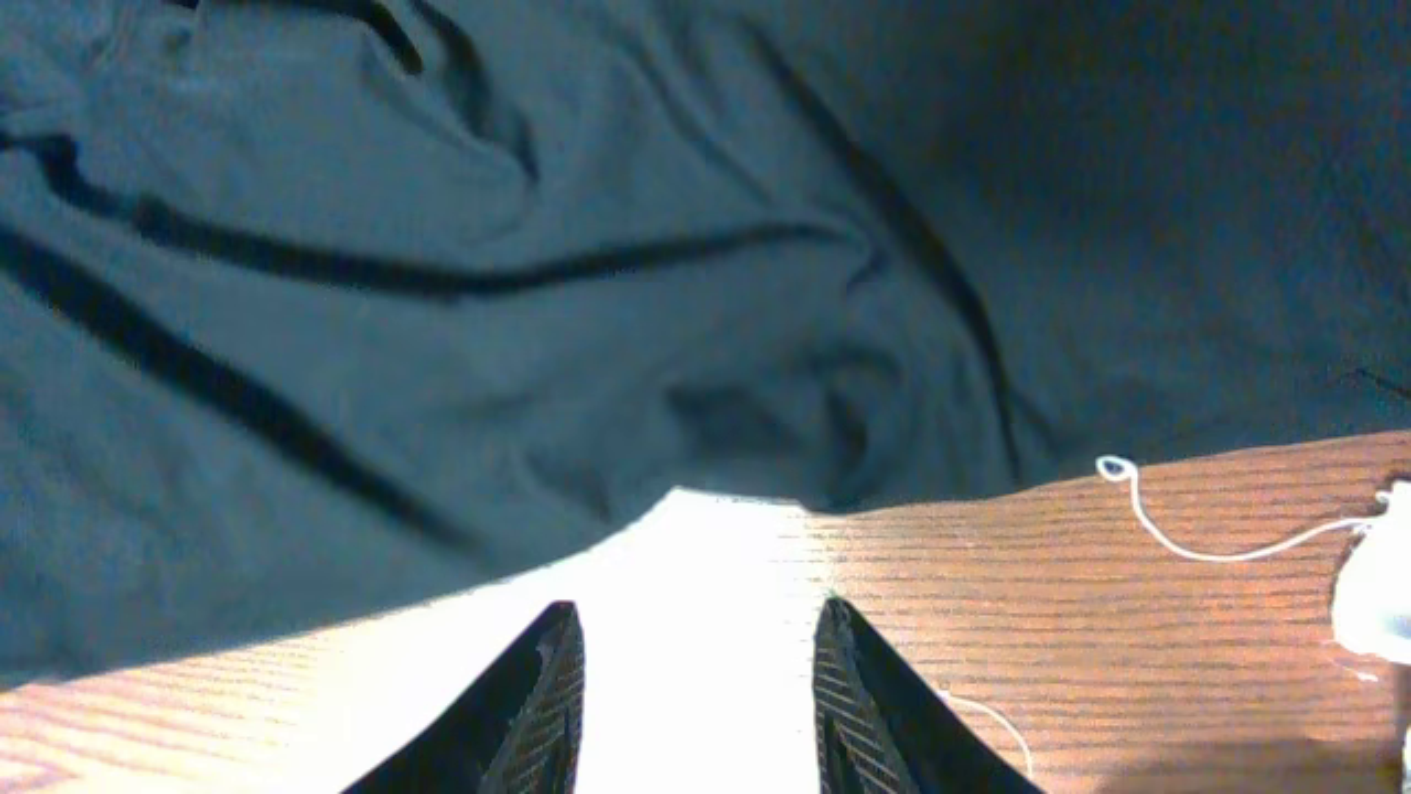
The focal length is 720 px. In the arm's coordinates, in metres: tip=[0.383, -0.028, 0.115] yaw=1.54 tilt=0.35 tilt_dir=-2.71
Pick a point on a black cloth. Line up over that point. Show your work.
Black cloth: pixel (472, 267)
Going straight down, the gripper lands at: (767, 461)
Gap right in the image ≈ -0.094 m
Gap up in the image ≈ 0.059 m
Image right, in the arm's axes = (cos(yaw), sin(yaw)) = (cos(1.54), sin(1.54)) = (0.031, 1.000)
Image up, in the arm's axes = (-sin(yaw), cos(yaw)) = (-1.000, 0.031)
Move = gap right × image right + gap up × image up = -0.094 × (0.031, 1.000) + 0.059 × (-1.000, 0.031) = (-0.062, -0.092) m
Target = tip + move = (0.383, -0.028) + (-0.062, -0.092) = (0.321, -0.120) m
Length of the move = √((-0.062)² + (-0.092)²) = 0.111 m
Already lined up (within 0.02 m)? 0.111 ≥ 0.02, so no
